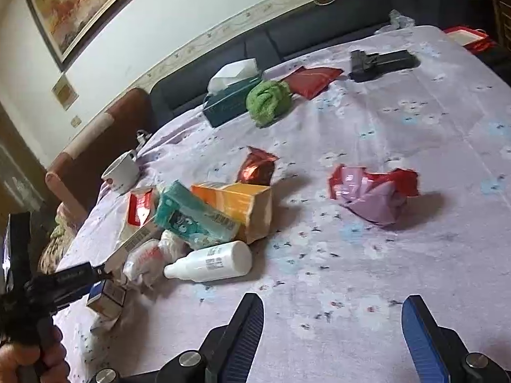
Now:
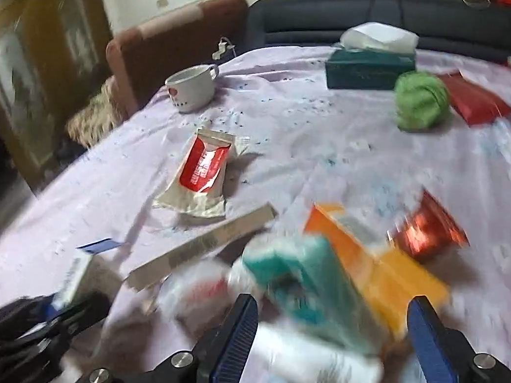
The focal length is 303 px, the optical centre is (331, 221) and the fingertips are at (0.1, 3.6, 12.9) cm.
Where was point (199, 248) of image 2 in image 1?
[140, 237]
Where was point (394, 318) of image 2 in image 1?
[242, 215]
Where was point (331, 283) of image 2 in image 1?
[188, 202]
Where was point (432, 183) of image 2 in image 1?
[280, 147]
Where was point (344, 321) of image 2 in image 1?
[205, 221]
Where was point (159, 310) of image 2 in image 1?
[126, 277]
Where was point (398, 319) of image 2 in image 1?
[243, 215]
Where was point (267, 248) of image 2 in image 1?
[160, 203]
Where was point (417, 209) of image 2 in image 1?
[248, 158]
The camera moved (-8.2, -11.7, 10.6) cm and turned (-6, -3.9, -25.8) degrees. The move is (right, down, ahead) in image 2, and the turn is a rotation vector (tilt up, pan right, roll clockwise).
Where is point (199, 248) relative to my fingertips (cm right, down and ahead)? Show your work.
Same point in image 1: (140, 237)
Lens distortion: too large to triangulate
Depth by eye: about 18.0 cm
Right of the camera: about -8.5 cm
Down from the camera: about 1.7 cm
Offset = (right, down, depth) - fingertips = (-8.5, 1.7, 18.0) - (0.1, 3.6, 12.9) = (-8.6, -1.9, 5.1) cm
Between the fingers? no
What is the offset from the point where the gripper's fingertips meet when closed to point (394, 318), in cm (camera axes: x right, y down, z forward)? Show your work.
Same point in image 1: (242, 215)
Lens distortion: small
With the camera's turn undone = (242, 215) rotated by (6, 3.9, 25.8) degrees = (281, 151)
Disparity in y = 151 - 318 = -167 px
Pixels from centre = 151 - 221 = -70 px
Depth = (focal length * move down - pixels from centre * move ahead) / disparity = (303 * (-11.7) - (-70) * 10.6) / (-167) = (-3545.1 - (-742)) / (-167) = -2803.1 / (-167) = 16.8 cm
Right of the camera: about 3.7 cm
Down from the camera: about 5.6 cm
Offset = (right, down, depth) - fingertips = (3.7, 5.6, 16.8) - (0.1, 3.6, 12.9) = (3.6, 2.0, 3.9) cm
Between the fingers? no
